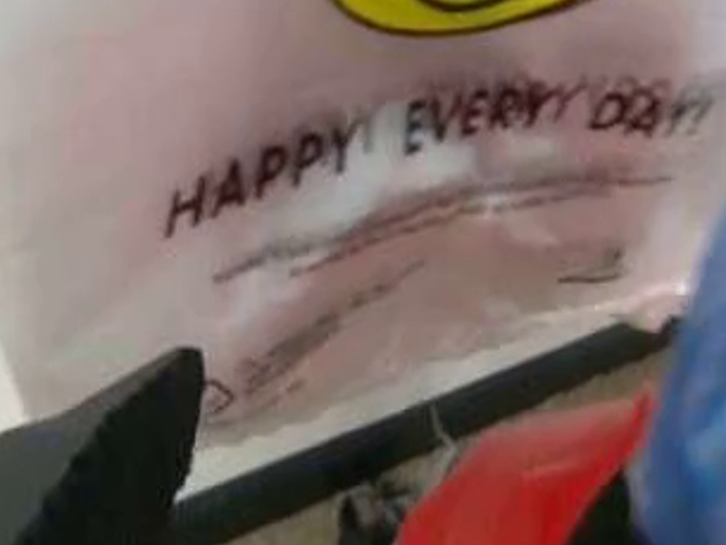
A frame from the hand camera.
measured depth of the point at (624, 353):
629 millimeters
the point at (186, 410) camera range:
123 millimeters
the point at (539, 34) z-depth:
278 millimeters
